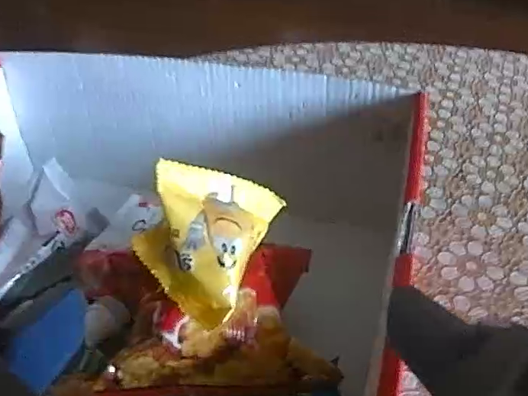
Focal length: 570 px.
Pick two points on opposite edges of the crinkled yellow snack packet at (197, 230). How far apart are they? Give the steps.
True size ~ 5.6 cm
Opposite edges: (167, 294), (225, 174)
Apparent size = sqrt((225 - 167)**2 + (294 - 174)**2) = 133 px
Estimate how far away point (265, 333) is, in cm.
22.4
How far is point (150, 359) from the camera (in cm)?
22.1
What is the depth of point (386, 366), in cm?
17.9
